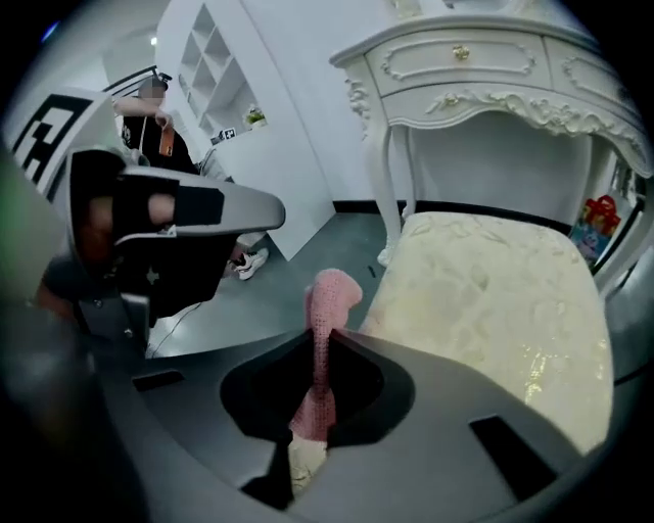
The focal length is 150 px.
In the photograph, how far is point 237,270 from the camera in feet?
3.211

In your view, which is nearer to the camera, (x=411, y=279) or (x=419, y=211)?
(x=411, y=279)

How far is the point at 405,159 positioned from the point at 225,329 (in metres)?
1.284

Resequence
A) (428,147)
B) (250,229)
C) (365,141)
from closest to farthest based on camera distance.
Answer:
(250,229) < (365,141) < (428,147)

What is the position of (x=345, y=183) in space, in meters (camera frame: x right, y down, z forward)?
(0.154, -0.499, 0.997)

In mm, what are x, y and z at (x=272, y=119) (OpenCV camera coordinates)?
(-287, -770, 675)

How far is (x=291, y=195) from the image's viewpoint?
904mm

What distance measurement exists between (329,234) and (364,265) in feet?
1.269

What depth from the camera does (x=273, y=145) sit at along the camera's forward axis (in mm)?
733

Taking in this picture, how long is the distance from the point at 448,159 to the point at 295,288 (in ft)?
3.262

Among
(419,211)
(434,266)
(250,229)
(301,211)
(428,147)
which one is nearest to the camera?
(250,229)

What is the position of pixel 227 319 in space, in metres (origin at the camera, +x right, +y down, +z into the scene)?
(-0.577, 0.381, 0.804)

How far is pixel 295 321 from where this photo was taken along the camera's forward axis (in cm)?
67.2

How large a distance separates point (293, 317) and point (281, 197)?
0.661 m

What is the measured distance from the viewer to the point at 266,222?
0.101 meters

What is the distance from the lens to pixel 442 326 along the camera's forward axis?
85 millimetres

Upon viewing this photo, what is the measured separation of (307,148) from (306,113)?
22.3 centimetres

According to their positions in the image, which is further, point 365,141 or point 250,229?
point 365,141

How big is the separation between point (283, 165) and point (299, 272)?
630mm

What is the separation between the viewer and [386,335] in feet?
0.327

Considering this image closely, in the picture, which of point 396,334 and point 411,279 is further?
point 411,279

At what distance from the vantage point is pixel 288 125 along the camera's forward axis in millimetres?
749

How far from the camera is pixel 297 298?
2.477ft
